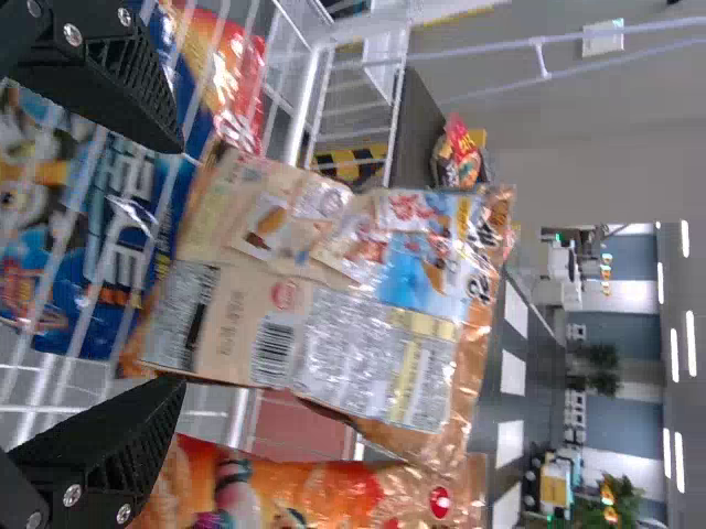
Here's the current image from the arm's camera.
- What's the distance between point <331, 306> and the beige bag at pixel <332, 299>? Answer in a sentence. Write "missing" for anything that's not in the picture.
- Point <331, 306> and the beige bag at pixel <332, 299> sit about 0.4 centimeters from each other.
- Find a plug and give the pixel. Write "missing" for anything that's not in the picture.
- missing
